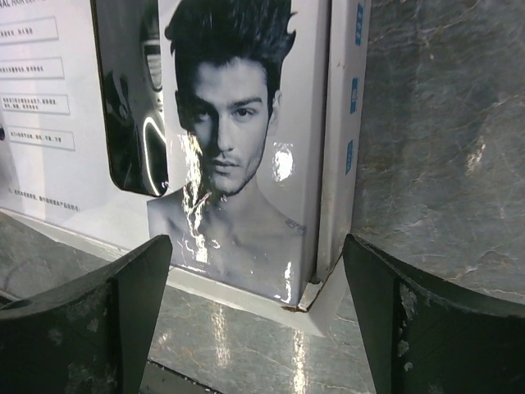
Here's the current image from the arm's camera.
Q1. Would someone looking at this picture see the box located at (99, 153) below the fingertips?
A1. no

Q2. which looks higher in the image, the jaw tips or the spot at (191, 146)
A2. the spot at (191, 146)

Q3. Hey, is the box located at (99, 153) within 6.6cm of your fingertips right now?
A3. no

